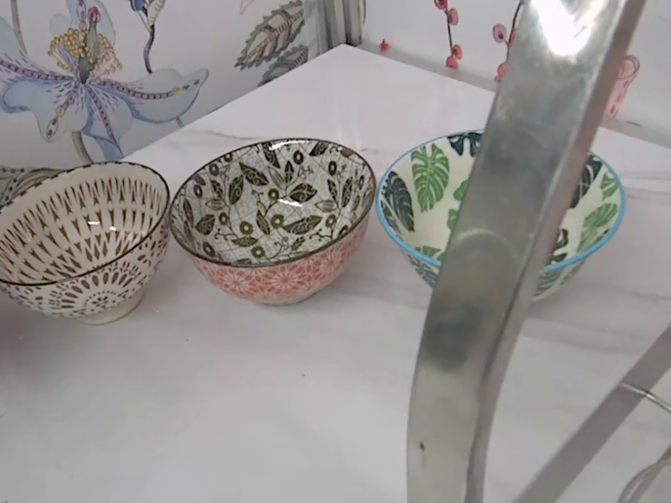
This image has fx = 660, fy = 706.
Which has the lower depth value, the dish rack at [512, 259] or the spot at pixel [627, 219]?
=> dish rack at [512, 259]
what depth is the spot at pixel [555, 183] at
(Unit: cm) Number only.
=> 13.9
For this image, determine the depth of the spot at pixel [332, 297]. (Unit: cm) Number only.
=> 38.6
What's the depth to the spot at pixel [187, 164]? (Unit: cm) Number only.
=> 52.1
